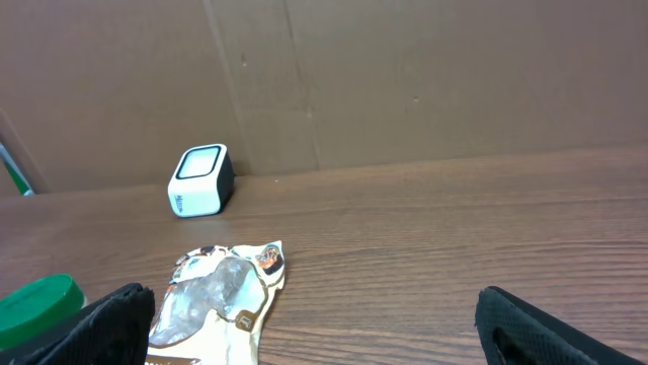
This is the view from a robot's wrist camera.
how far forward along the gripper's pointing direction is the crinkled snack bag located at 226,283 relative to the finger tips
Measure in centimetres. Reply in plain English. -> 20.1 cm in the pointing direction.
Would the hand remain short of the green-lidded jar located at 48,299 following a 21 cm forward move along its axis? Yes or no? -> no
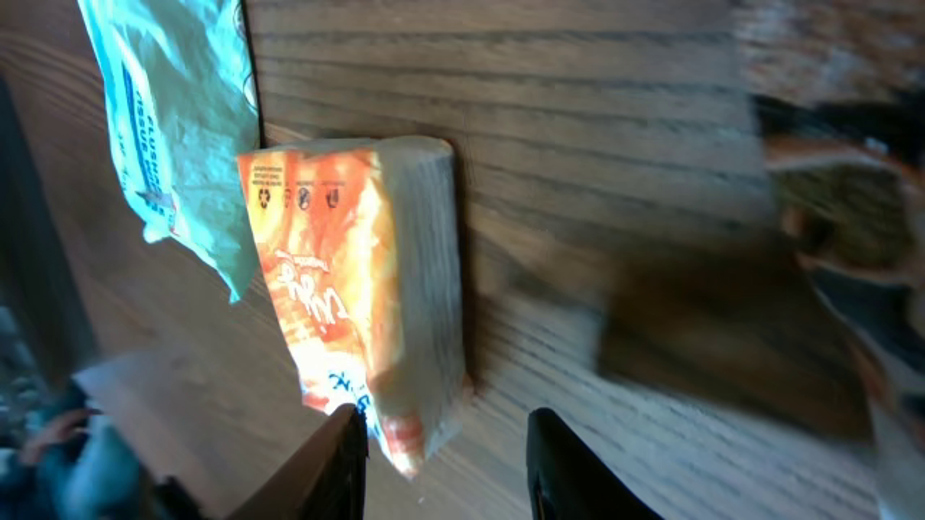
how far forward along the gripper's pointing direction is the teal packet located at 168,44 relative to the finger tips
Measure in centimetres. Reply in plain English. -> 6.2 cm in the pointing direction.
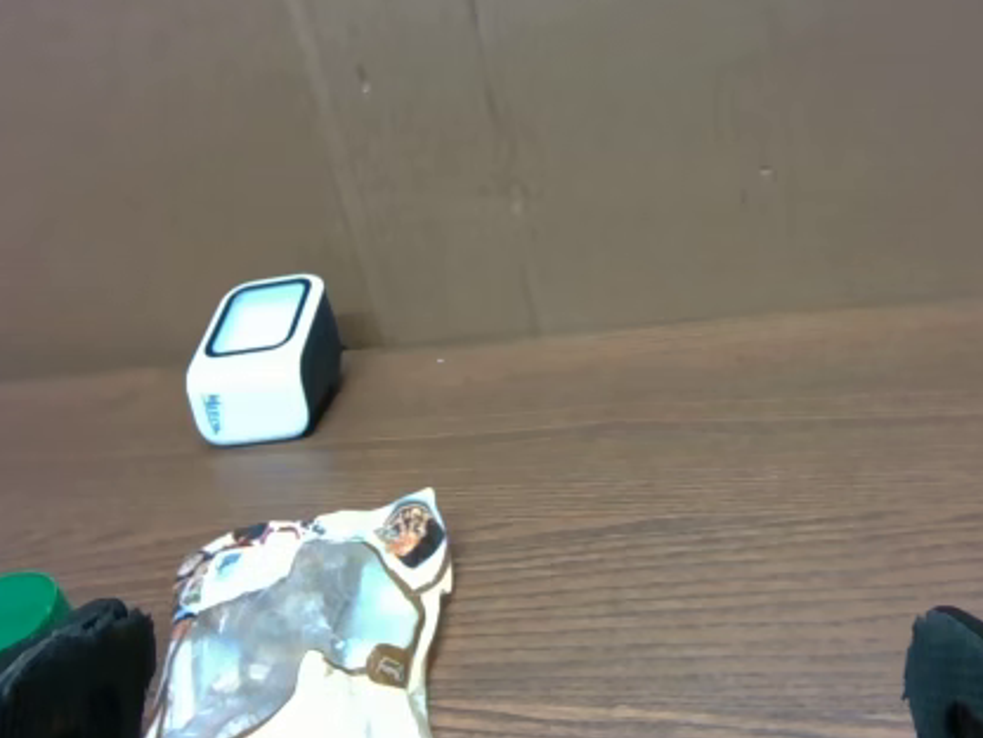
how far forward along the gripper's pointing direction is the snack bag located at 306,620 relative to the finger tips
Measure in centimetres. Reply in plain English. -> 19.0 cm in the pointing direction.
